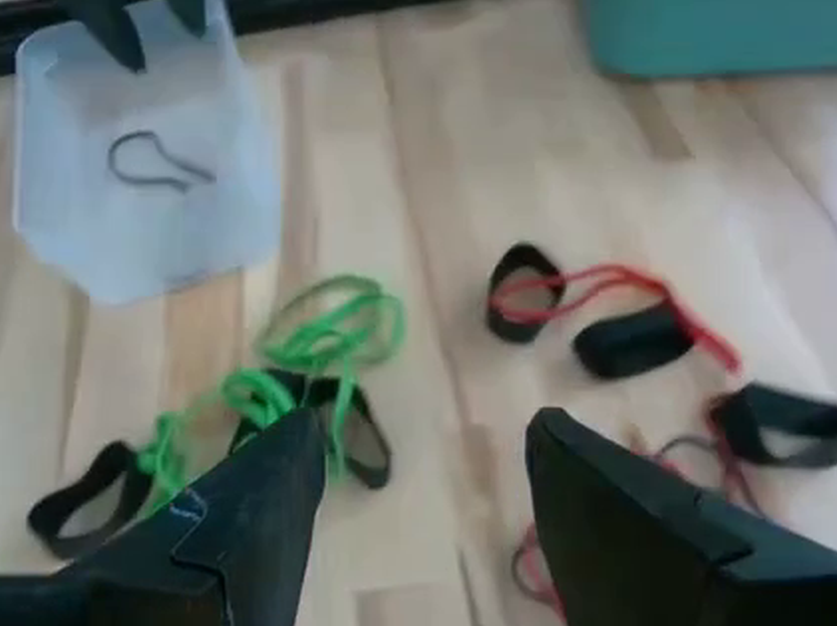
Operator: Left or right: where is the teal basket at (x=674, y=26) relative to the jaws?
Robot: Right
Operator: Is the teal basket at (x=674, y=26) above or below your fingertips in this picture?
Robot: Above
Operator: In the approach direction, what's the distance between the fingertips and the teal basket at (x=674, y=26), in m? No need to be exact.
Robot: Roughly 0.31 m
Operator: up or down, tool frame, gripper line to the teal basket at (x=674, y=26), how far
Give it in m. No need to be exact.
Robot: Up 0.09 m
